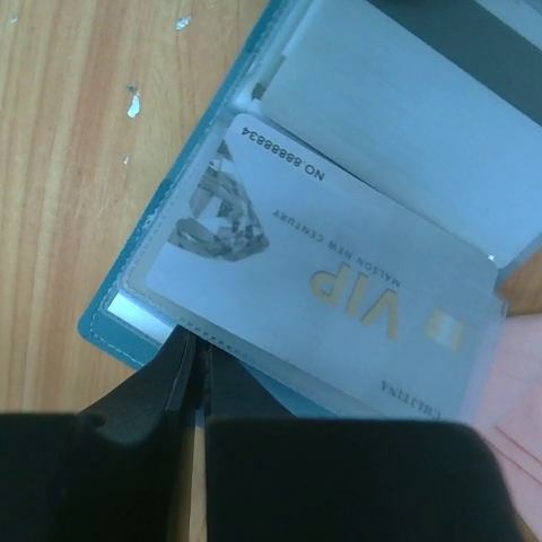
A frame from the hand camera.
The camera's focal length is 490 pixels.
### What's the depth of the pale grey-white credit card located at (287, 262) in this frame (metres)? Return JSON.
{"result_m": 0.121}

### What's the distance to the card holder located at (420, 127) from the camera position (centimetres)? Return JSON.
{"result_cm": 12.6}

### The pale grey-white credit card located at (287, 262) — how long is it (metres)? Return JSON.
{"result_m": 0.089}

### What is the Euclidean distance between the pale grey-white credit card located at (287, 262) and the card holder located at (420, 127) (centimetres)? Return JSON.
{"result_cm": 5.1}

